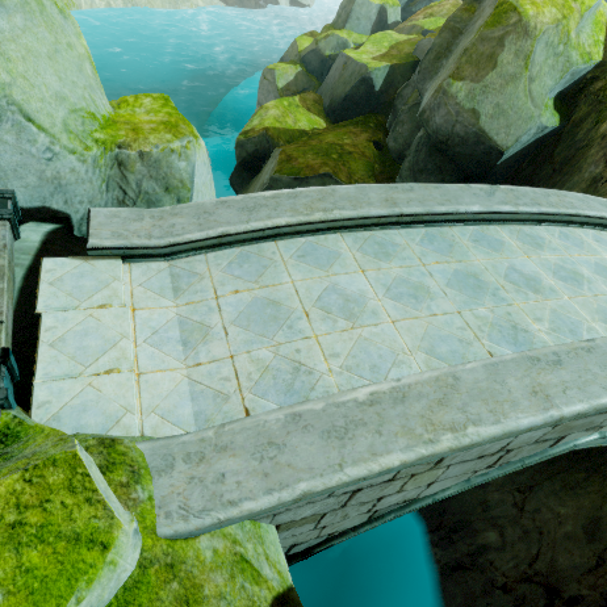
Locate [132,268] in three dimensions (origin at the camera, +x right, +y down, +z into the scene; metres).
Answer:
(-2.04, -0.41, 4.95)

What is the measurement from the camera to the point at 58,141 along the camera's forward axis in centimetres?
515

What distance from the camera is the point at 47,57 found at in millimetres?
5084

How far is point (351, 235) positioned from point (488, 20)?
7563 mm

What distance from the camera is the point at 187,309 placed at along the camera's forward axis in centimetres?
467

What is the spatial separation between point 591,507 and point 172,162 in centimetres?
1065

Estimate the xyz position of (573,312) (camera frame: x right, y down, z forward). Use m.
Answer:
(3.47, 0.11, 5.48)

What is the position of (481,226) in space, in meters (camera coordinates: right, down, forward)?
(2.75, -1.19, 6.57)

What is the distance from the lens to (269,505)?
304 centimetres

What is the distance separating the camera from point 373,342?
4499mm

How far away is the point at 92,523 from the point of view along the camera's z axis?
2423 millimetres

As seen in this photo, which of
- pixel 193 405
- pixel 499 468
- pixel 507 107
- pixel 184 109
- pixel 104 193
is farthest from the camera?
pixel 184 109

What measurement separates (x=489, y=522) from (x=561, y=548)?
1.51m

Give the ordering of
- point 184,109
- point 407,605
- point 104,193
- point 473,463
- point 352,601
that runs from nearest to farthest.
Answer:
point 473,463, point 104,193, point 407,605, point 352,601, point 184,109

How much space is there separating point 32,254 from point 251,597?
4265 mm

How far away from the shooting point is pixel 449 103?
9752 millimetres

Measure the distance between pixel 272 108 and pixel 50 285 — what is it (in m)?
15.6

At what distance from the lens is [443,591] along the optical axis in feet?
33.5

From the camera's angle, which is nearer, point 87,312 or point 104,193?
point 87,312

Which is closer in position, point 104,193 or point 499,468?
point 499,468

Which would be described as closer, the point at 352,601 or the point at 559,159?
the point at 559,159

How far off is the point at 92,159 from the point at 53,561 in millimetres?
4914

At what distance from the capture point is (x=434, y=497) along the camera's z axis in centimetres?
515
